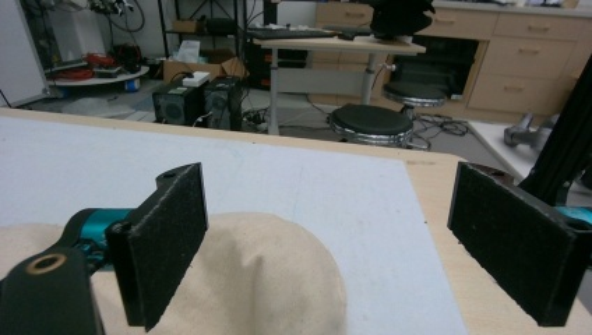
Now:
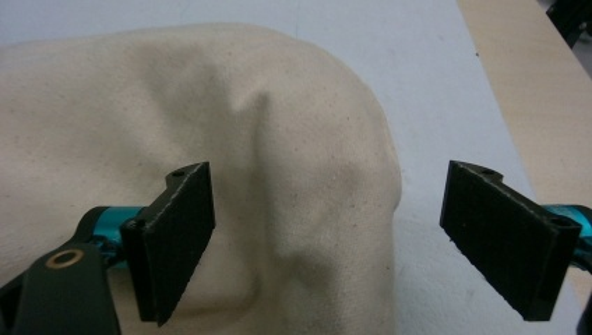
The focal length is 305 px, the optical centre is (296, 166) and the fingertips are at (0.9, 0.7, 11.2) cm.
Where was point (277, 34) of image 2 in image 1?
[273, 220]
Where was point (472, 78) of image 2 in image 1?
[420, 240]
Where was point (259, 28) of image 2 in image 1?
[263, 216]
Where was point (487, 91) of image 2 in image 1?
[432, 249]
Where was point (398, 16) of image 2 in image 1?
[367, 196]
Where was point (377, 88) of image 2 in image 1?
[346, 249]
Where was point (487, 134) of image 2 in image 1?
[430, 283]
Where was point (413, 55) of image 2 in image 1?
[376, 224]
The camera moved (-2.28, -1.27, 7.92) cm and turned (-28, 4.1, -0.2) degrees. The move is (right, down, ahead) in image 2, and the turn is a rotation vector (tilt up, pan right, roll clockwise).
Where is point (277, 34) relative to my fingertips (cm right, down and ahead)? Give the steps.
In image 1: (273, 220)
Lens distortion: small
Without the rotation = (273, 220) rotated by (28, -4.1, 0.2) degrees = (249, 67)
Disparity in y = 67 - 34 = 33 px
Pixels from centre = 67 - 166 = -99 px
Depth = (focal length × move down - pixels from centre × move ahead) / disparity = (305 × (-1.27) - (-99) × 7.92) / 33 = (-387.35 - (-784.08)) / 33 = 396.73 / 33 = 12.0 cm
Right of the camera = (x - centre x) × depth / focal length = (277 - 296) × 12.0 / 305 = -0.7 cm
Down from the camera = (y - centre y) × depth / focal length = (34 - 166) × 12.0 / 305 = -5.2 cm
Offset = (right, down, depth) - fingertips = (-0.7, -5.2, 12.0) - (0.9, 0.7, 11.2) = (-1.6, -5.9, 0.8) cm
Would closing now pinch that exact spot? no
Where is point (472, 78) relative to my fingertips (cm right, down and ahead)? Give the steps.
In image 1: (420, 240)
Lens distortion: small
Without the rotation = (420, 240) rotated by (28, -4.1, 0.2) degrees = (395, 88)
Disparity in x = 395 - 472 = -77 px
Pixels from centre = 395 - 296 = 99 px
Depth = (focal length × move right - pixels from centre × move ahead) / disparity = (305 × (-2.28) - 99 × 7.92) / (-77) = (-695.4 - 784.08) / (-77) = -1479.48 / (-77) = 19.2 cm
Right of the camera = (x - centre x) × depth / focal length = (472 - 296) × 19.2 / 305 = 11.1 cm
Down from the camera = (y - centre y) × depth / focal length = (78 - 166) × 19.2 / 305 = -5.5 cm
Offset = (right, down, depth) - fingertips = (11.1, -5.5, 19.2) - (0.9, 0.7, 11.2) = (10.2, -6.2, 8.0) cm
Would closing now pinch that exact spot? no
